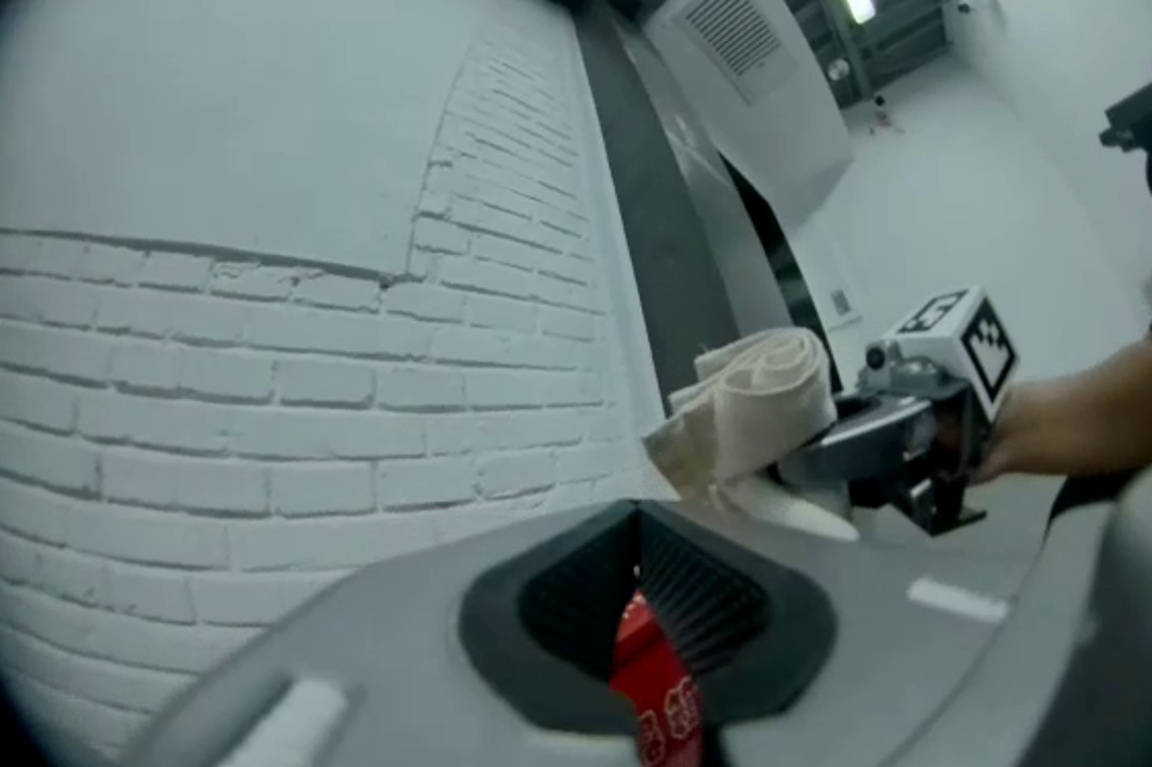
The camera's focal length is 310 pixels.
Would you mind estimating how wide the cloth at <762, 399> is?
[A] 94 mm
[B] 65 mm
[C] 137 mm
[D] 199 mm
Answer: B
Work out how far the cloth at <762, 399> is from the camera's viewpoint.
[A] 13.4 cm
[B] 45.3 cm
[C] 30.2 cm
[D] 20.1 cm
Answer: A
